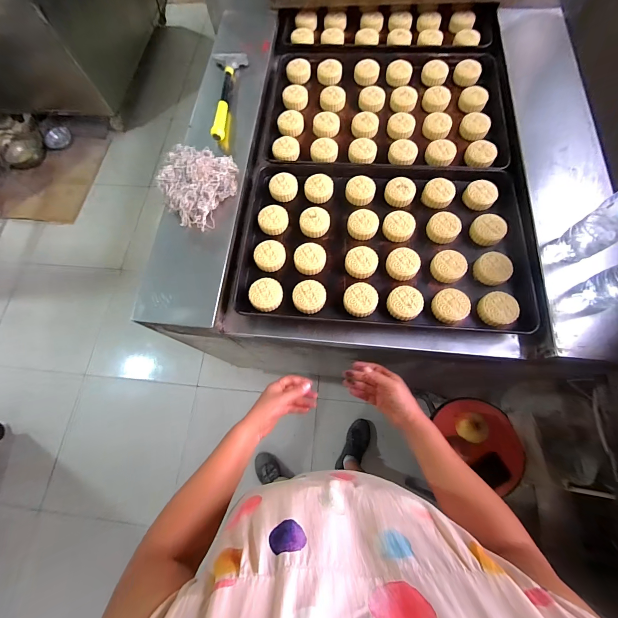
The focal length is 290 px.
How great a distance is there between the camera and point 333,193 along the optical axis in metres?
0.696

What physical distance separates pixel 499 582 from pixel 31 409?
1986 mm

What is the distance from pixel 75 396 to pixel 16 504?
1.592 ft

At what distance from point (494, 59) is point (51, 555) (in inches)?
98.80

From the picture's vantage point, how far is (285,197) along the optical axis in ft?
2.278

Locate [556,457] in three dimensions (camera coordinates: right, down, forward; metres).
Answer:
(0.806, 0.483, 0.928)

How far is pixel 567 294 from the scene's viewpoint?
56.0 centimetres

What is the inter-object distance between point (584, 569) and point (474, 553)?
4.331 ft

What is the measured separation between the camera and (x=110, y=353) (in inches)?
61.10

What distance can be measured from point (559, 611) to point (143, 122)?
2743 millimetres

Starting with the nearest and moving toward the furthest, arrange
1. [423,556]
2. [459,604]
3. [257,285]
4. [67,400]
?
[459,604]
[423,556]
[257,285]
[67,400]

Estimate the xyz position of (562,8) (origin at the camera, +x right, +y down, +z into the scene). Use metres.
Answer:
(0.686, -0.811, 0.771)

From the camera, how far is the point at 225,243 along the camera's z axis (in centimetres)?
64.5

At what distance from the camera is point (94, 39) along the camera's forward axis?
1.706 metres

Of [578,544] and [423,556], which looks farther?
[578,544]

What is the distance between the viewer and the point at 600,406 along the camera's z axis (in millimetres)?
705

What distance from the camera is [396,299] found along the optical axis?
0.570 m

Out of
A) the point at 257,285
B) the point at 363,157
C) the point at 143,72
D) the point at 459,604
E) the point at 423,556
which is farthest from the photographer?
the point at 143,72

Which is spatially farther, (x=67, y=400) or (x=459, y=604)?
(x=67, y=400)

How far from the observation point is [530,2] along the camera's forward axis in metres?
0.783

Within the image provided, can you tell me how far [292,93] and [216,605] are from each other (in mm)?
984

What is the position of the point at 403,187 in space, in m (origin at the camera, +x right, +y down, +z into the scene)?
(0.217, -0.280, 0.657)

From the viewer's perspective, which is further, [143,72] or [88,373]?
[143,72]
